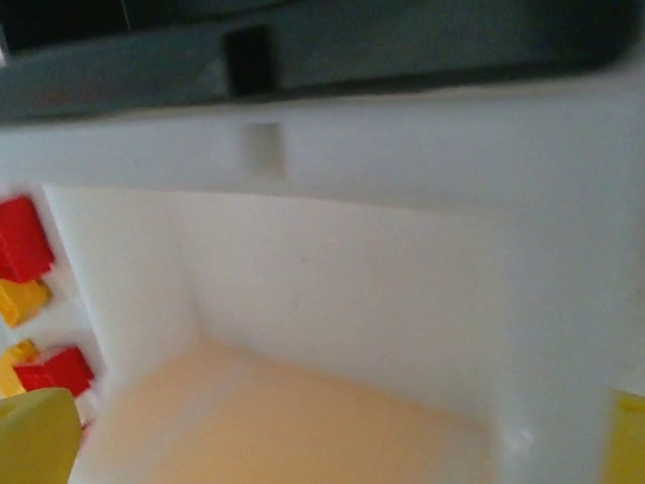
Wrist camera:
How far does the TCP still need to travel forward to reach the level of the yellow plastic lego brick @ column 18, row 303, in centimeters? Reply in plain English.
17.7 cm ahead.
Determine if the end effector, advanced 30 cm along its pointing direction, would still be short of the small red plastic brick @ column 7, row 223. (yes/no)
no
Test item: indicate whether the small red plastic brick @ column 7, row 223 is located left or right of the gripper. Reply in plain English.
Easy: left.
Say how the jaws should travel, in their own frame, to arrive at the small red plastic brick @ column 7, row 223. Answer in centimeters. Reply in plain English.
Go 17.6 cm to the left, 4.3 cm down and 17.9 cm forward.
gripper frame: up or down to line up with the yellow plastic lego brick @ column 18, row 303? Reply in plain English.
It's down in the gripper's frame.
